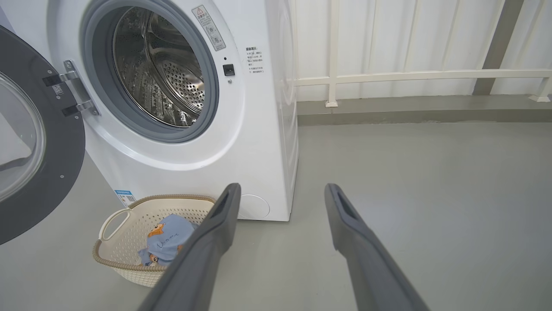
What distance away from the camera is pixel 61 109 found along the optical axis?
18.72 inches

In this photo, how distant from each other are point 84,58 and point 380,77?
122.7 centimetres

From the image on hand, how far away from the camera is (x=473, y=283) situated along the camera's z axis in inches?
17.85

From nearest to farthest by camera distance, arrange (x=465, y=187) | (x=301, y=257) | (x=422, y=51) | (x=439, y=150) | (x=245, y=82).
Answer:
(x=245, y=82), (x=301, y=257), (x=465, y=187), (x=439, y=150), (x=422, y=51)

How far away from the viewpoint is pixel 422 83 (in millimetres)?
1228

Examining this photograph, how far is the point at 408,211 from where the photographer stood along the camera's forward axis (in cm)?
65.3

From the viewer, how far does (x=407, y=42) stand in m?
1.07

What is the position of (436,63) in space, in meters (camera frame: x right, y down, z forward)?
(0.844, -0.470, 1.090)

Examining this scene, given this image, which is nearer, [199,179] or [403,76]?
[199,179]

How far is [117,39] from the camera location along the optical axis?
1.640 feet

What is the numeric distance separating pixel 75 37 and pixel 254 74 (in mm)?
404

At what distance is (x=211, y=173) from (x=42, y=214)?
38.7 cm

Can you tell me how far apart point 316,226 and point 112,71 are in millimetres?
688

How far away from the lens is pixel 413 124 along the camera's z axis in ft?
3.75

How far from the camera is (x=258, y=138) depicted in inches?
19.50

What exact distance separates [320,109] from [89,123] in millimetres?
1048

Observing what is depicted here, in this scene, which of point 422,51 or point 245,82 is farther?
point 422,51

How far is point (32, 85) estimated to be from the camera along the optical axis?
1.392 feet

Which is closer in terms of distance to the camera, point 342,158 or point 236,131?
point 236,131

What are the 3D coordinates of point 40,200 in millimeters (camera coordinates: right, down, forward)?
(-521, 104, 459)

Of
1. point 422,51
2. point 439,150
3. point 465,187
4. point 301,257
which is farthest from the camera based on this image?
point 422,51

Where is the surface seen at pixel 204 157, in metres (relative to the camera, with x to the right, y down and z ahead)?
(-0.185, 0.009, 0.574)

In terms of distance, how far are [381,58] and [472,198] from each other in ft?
2.63
